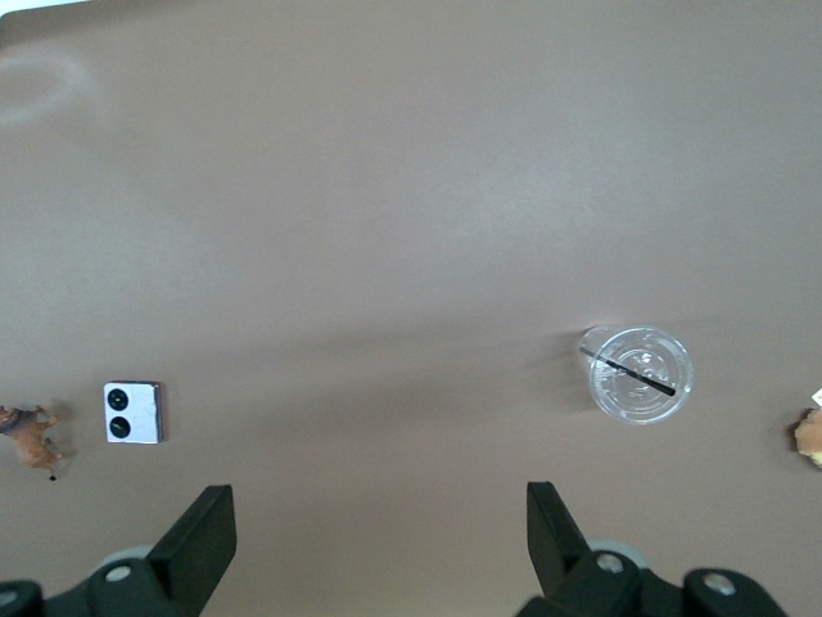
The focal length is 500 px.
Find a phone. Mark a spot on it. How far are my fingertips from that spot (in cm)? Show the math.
Where the fingertips would meet: at (381, 491), depth ≈ 16.4 cm
Phone: at (132, 413), depth ≈ 68.8 cm
Forward = object depth − fingertip depth = 68.8 − 16.4 = 52.4 cm
Right of the fingertips ≈ -38.1 cm
Down from the fingertips ≈ 8.3 cm
Straight-line distance = √(forward² + right² + down²) = √(52.4² + (-38.1)² + 8.3²) = 65.3 cm
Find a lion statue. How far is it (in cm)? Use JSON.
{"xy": [28, 436], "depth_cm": 69.7}
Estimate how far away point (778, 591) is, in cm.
62.8
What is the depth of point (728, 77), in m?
0.565
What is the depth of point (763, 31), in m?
0.555
